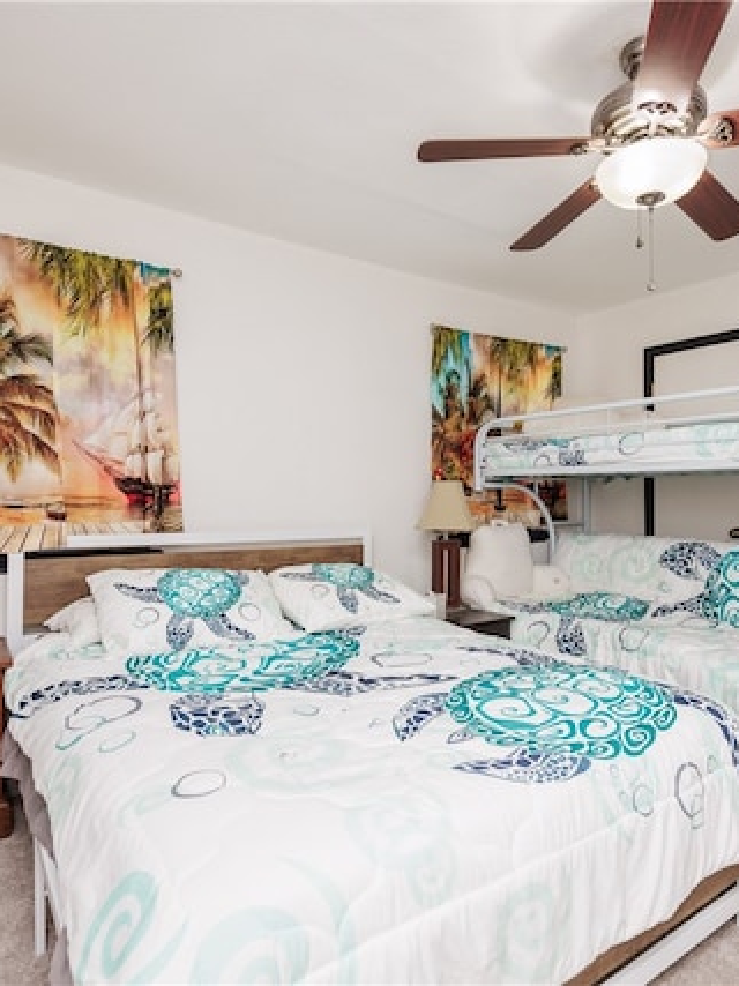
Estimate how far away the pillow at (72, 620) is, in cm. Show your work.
Edges: (45, 626), (95, 610)
True size ≈ 18.8 cm
Size in pixels = sqrt((95 - 45)^2 + (626 - 610)^2) = 52 px
Focal length ≈ 650 px
Distance = focal length * true size / size in pixels = 650 * 18.8 / 52 = 235.0 cm
